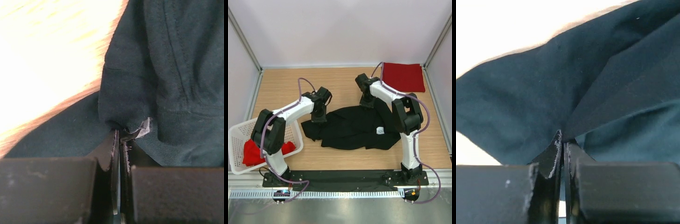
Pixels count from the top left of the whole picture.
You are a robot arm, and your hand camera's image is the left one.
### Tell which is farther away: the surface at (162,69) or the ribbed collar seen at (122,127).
ribbed collar seen at (122,127)

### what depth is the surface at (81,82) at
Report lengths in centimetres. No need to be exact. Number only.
14

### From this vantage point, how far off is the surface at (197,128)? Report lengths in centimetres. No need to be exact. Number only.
13

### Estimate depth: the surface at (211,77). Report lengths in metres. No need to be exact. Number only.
0.11

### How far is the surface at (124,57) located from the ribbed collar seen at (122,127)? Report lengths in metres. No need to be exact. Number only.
0.05

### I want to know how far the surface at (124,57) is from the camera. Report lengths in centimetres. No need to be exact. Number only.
12

